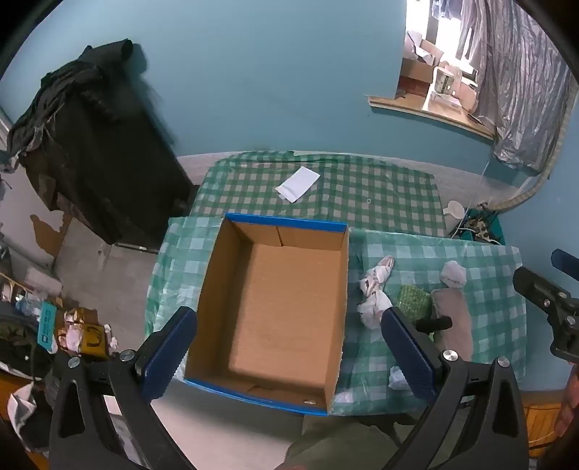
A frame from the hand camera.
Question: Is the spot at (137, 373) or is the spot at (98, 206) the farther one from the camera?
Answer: spot at (98, 206)

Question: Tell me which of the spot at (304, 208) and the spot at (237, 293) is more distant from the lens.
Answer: spot at (304, 208)

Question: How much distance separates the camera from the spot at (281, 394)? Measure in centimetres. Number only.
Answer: 31.8

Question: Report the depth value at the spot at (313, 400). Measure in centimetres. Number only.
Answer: 30.8

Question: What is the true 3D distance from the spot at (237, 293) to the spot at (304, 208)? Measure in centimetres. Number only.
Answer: 57.3

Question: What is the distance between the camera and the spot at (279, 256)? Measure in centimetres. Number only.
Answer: 47.5

